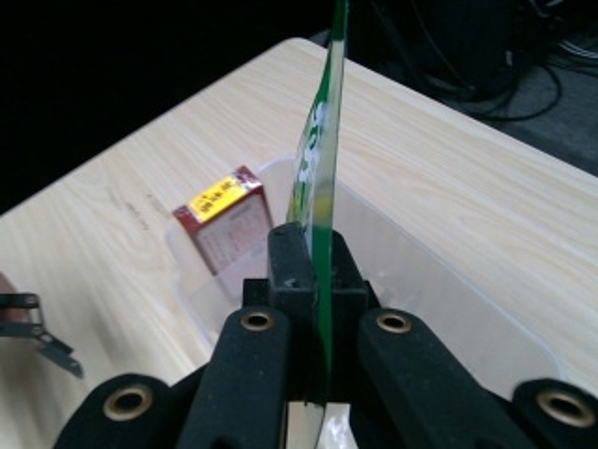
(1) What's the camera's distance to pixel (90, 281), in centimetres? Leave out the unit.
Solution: 38.7
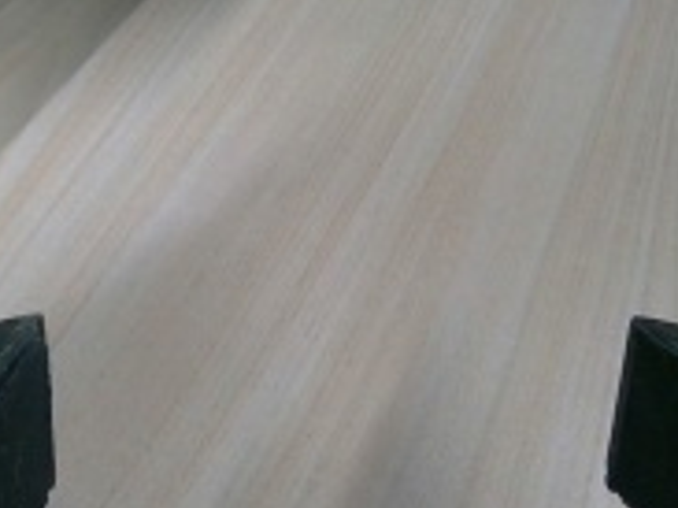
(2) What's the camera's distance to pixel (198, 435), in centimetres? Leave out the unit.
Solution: 14.6
